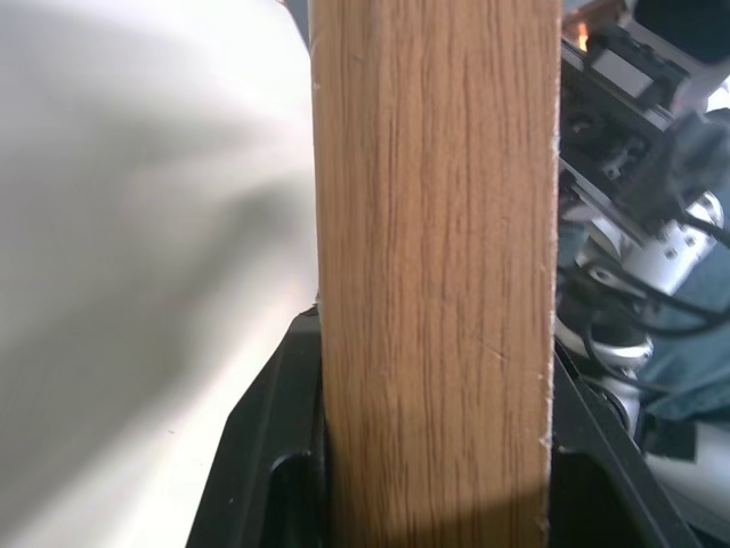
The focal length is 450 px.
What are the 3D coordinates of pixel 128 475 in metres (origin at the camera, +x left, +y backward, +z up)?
(0.077, -0.145, -0.065)

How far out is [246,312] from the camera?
0.235 m

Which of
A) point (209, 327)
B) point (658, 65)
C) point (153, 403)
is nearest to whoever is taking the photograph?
point (658, 65)

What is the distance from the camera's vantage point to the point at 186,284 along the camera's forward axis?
0.203m

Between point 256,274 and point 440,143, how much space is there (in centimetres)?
21.0

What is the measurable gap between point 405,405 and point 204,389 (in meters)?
0.153

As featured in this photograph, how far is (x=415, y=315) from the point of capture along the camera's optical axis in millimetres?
59

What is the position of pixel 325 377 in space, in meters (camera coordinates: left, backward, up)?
(0.006, -0.065, -0.015)

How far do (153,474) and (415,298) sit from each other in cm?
13.9

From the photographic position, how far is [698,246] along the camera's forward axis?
0.245 meters

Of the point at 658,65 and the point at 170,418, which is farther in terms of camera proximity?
the point at 170,418

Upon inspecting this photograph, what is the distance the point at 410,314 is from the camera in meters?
0.059

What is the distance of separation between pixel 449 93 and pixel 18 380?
139 mm

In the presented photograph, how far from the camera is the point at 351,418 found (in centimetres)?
6.1

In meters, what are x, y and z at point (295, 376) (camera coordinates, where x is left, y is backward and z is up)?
(0.011, -0.072, -0.016)

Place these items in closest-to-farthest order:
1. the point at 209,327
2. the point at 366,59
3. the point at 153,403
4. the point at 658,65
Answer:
the point at 366,59 < the point at 658,65 < the point at 153,403 < the point at 209,327

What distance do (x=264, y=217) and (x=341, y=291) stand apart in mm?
239

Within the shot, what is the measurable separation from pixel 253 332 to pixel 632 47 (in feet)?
0.644

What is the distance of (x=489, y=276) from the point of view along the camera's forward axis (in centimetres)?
5.9

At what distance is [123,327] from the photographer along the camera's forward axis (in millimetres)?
164

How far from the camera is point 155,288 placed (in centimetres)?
18.6

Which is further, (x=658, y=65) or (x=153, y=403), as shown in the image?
(x=153, y=403)

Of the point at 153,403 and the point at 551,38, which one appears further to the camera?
the point at 153,403
